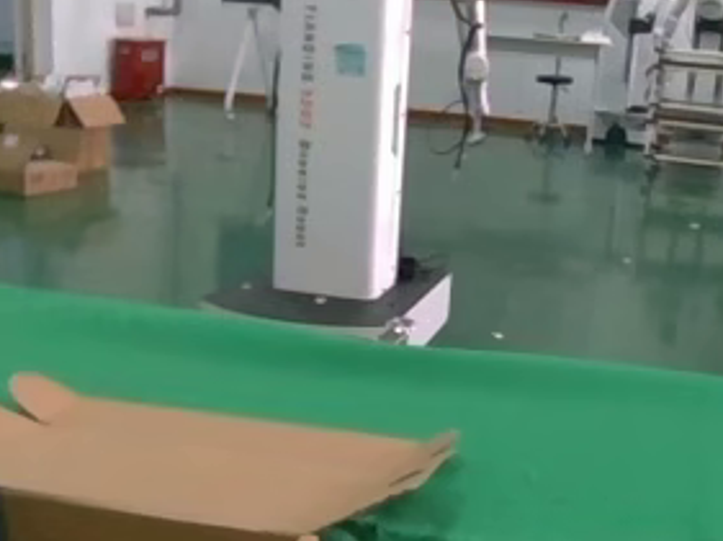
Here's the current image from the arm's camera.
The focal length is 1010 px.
Operator: Estimate depth: point column 294, row 197. Tell me briefly.
Robot: Somewhere near 8.6 ft.
Operator: Estimate depth: point column 214, row 150. Tell me briefly.
Robot: Somewhere near 20.0 ft.
Operator: Estimate depth: point column 551, row 34. Tell me briefly.
Robot: Somewhere near 22.1 ft.
